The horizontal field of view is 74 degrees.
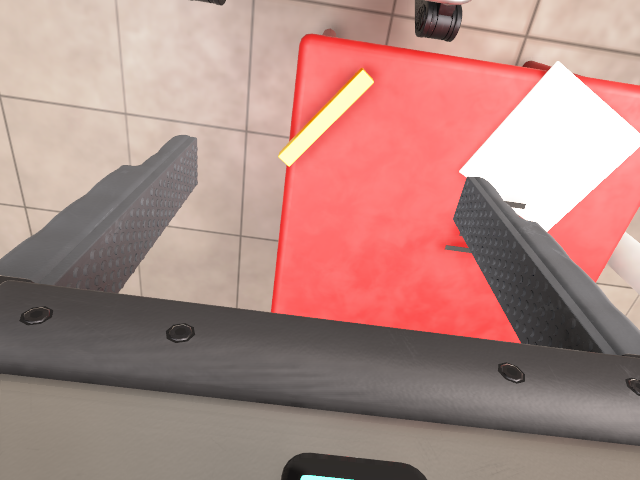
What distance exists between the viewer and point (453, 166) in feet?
1.992

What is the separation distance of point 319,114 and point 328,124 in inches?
0.69

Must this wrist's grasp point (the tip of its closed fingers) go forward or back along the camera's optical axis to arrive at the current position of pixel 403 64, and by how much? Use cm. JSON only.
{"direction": "forward", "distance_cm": 33.5}

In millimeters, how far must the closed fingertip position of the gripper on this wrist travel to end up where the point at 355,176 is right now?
419

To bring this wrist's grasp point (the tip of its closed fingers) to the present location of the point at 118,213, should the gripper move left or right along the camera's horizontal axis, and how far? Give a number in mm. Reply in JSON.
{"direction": "left", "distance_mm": 65}

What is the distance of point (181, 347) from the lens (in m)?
0.069

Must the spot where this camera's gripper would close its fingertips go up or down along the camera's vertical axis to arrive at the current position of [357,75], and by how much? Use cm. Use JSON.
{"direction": "up", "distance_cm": 17.7}

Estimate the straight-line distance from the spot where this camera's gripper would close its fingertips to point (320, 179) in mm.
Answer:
420

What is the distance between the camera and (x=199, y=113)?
3.376ft

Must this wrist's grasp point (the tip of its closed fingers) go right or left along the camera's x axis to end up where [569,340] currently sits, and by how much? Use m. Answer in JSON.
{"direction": "right", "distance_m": 0.062}

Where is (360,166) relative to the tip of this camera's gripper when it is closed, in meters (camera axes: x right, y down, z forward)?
(0.054, -0.077, 0.404)

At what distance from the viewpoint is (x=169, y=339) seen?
70 mm

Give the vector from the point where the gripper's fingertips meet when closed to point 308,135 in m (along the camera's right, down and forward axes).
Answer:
(-0.021, -0.111, 0.361)

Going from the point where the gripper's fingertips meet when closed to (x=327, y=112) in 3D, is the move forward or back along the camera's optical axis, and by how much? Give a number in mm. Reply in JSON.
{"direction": "forward", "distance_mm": 345}

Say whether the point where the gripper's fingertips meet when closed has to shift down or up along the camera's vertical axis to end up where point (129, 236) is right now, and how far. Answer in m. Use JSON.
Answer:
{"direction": "down", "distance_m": 0.028}

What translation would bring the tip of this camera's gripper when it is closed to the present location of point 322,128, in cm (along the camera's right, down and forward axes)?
(-0.2, -11.9, 35.6)

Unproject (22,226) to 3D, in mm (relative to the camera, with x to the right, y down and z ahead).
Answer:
(-846, -38, 1198)

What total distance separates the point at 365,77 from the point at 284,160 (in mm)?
153

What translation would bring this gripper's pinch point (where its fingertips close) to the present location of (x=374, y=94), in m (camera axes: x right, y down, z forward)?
(0.067, -0.164, 0.354)

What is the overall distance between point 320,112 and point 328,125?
0.065 ft
